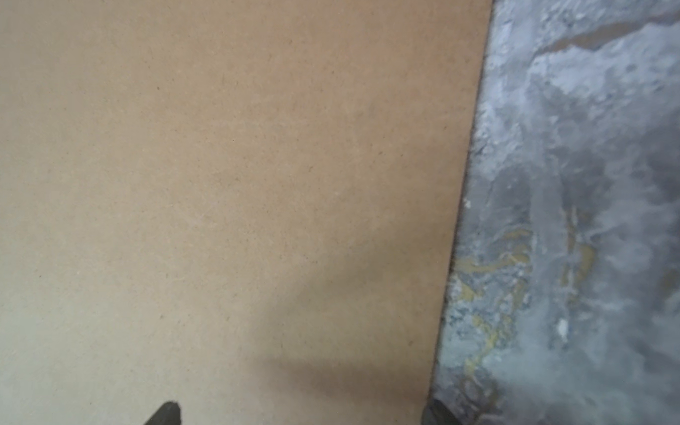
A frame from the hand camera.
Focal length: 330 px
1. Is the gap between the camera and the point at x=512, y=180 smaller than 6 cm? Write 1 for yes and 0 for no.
0
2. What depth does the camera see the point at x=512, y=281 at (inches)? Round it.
4 in
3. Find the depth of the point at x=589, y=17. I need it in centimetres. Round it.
9 cm
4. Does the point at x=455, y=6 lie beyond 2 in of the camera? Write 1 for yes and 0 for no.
1
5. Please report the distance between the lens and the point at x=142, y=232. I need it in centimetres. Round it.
14 cm
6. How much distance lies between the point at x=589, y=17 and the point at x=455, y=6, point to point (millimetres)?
35 mm
